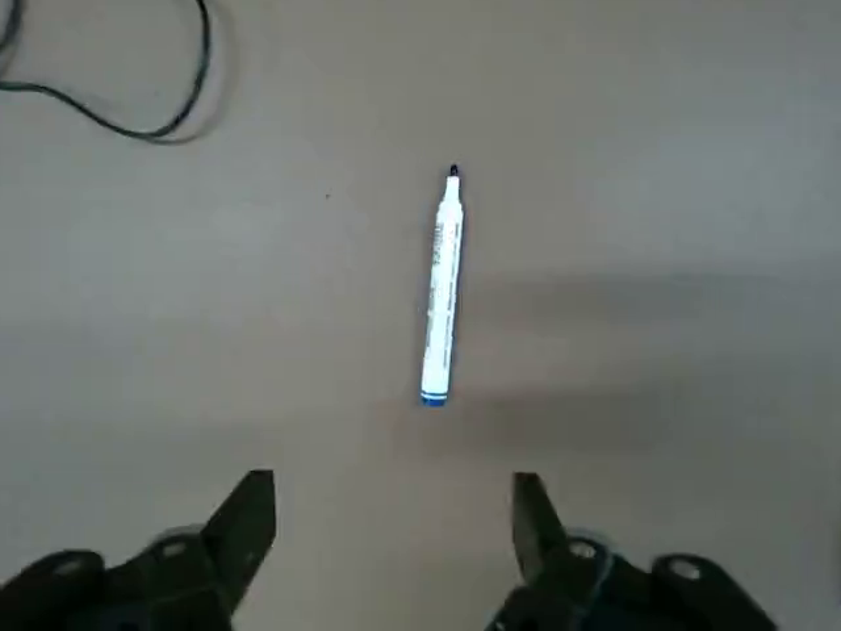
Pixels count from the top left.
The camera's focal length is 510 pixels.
> remaining end effector advance to the marker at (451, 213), in metres?
The marker is 0.147 meters ahead.
> What is the two-direction offset between the gripper axis and the marker, in metres?
0.022 meters to the right and 0.095 meters up.
